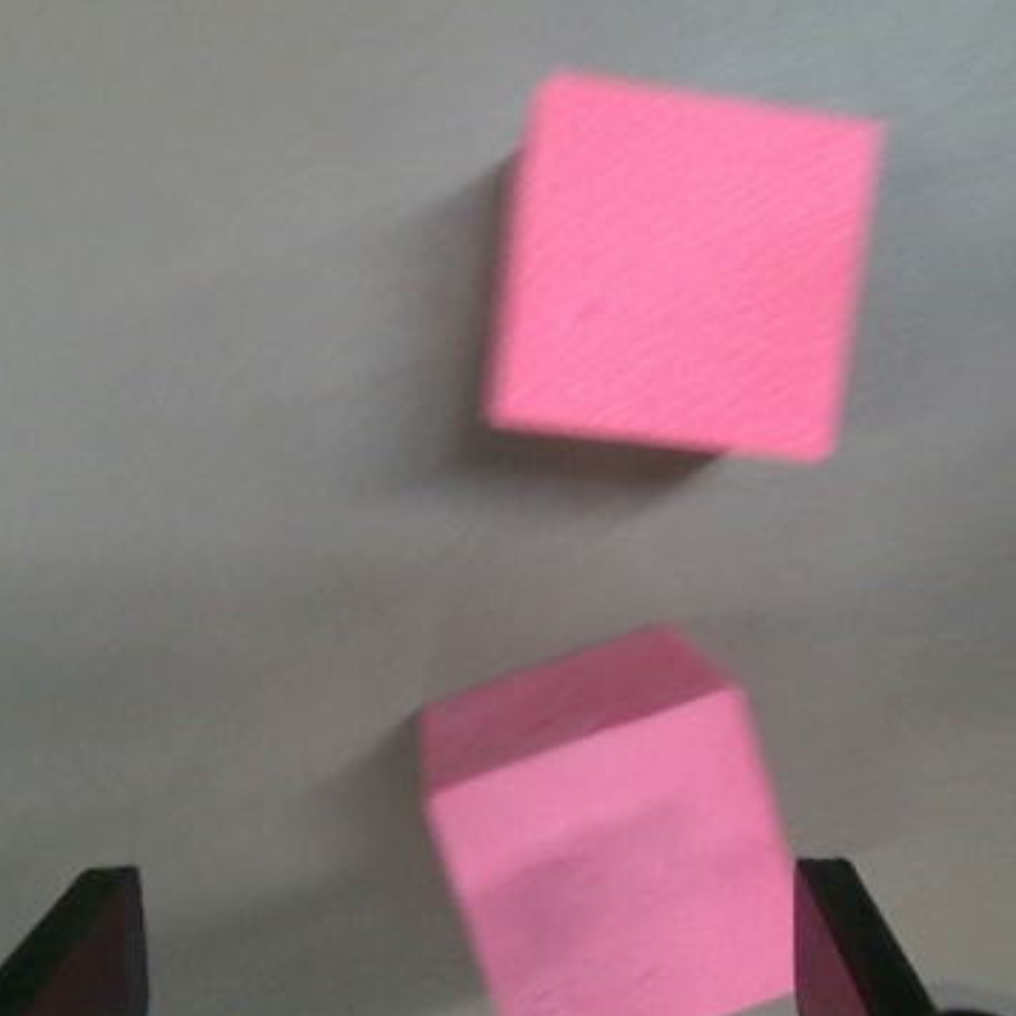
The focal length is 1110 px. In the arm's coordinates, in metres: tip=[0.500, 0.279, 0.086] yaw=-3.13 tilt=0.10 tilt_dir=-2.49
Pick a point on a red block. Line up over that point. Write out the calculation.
Red block: pixel (606, 889)
Where the gripper would land: (467, 810)
Gap right in the image ≈ 0.025 m
Gap up in the image ≈ -0.015 m
Image right, in the arm's axes = (cos(yaw), sin(yaw)) = (cos(-3.13), sin(-3.13)) = (-1.000, -0.012)
Image up, in the arm's axes = (-sin(yaw), cos(yaw)) = (0.012, -1.000)
Move = gap right * image right + gap up * image up = 0.025 * (-1.000, -0.012) + (-0.015) * (0.012, -1.000) = (-0.025, 0.015) m
Target = tip + move = (0.500, 0.279) + (-0.025, 0.015) = (0.475, 0.294) m
Length of the move = sqrt((-0.025)^2 + 0.015^2) = 0.029 m
Lined up before moving (within 0.02 m)? 0.029 >= 0.02, so no
